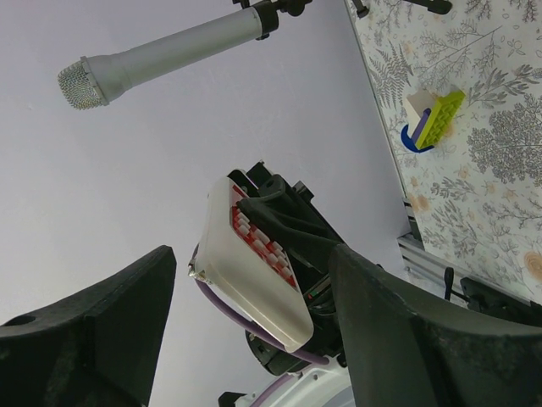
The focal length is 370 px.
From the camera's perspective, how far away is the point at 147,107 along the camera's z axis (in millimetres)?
673

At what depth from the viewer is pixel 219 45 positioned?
38.5cm

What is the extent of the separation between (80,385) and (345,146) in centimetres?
72.5

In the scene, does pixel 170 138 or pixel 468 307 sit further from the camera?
pixel 170 138

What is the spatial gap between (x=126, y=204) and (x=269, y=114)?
0.327 m

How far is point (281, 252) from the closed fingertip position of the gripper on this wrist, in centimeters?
5.1

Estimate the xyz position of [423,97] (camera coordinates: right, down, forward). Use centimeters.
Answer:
(20.0, -13.9, 49.3)

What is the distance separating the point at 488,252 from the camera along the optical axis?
1.688 ft

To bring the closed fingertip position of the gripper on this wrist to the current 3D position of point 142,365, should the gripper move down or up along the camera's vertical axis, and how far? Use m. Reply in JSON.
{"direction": "down", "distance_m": 0.027}

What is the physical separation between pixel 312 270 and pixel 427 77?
381 mm

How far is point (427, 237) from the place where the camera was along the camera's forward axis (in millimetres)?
672

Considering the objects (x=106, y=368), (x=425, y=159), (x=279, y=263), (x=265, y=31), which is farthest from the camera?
(x=425, y=159)

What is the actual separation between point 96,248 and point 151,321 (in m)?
0.659

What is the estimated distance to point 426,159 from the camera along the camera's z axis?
572mm

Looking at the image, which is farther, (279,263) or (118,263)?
(118,263)

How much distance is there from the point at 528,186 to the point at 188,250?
0.560 meters

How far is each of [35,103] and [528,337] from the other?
771 mm

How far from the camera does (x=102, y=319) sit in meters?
0.077

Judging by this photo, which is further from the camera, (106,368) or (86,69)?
(86,69)

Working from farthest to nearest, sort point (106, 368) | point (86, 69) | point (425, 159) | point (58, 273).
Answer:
point (58, 273) > point (425, 159) > point (86, 69) > point (106, 368)

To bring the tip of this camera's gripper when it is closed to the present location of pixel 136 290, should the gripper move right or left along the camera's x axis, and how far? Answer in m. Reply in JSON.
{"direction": "left", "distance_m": 0.029}

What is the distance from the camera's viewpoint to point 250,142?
2.354ft

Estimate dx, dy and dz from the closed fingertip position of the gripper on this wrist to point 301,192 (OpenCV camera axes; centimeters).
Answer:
(3.1, -2.8, 14.6)

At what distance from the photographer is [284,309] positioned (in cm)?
13.3

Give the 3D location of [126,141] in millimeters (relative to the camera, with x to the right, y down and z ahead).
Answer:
(-272, -117, 675)

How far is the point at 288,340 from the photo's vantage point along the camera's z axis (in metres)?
0.138

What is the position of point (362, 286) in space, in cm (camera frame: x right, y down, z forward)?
(2.6, 2.3, 10.3)
